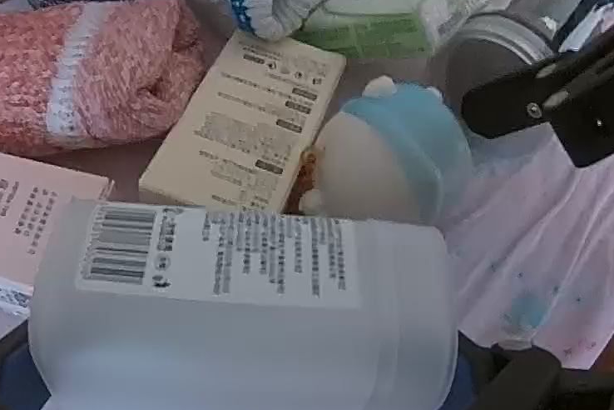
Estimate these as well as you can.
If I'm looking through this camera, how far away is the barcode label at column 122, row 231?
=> Approximately 5 in
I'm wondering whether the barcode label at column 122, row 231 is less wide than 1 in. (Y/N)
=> Y
